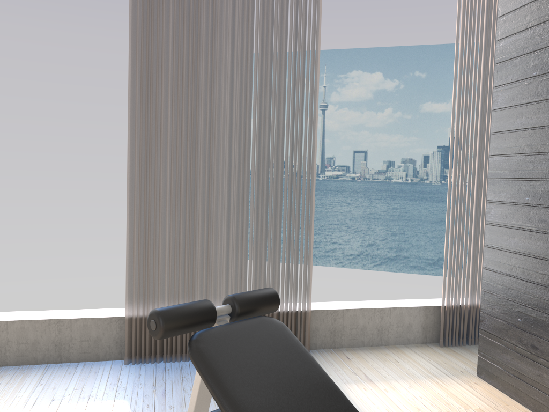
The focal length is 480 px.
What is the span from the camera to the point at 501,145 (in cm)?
258

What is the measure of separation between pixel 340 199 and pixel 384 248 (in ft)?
14.2

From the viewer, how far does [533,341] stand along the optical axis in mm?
2330

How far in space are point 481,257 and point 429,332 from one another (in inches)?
24.6

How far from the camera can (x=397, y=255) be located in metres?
31.3

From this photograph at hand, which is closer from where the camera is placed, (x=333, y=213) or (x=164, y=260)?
(x=164, y=260)

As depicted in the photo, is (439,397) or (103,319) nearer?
(439,397)

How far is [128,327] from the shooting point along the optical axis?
8.97 ft

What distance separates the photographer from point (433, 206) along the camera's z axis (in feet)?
100

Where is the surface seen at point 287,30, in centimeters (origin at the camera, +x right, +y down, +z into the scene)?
(8, -105, 286)

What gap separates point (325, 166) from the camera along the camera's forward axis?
106 feet

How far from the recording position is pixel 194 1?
8.85 feet

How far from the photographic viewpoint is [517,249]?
2.45 meters

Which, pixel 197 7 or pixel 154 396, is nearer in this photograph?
pixel 154 396

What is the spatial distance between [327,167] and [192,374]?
30.2m

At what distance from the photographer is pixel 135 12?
2656 mm

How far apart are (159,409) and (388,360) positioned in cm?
142

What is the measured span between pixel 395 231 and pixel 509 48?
29626 mm

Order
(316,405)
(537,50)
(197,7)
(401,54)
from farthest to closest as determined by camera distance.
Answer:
1. (401,54)
2. (197,7)
3. (537,50)
4. (316,405)

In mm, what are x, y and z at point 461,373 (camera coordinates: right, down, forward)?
(1092, 977, 2772)

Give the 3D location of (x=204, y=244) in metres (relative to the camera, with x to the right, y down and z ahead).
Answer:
(-0.41, 0.23, 2.80)

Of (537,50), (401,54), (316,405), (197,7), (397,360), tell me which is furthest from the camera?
(401,54)

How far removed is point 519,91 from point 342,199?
2994cm
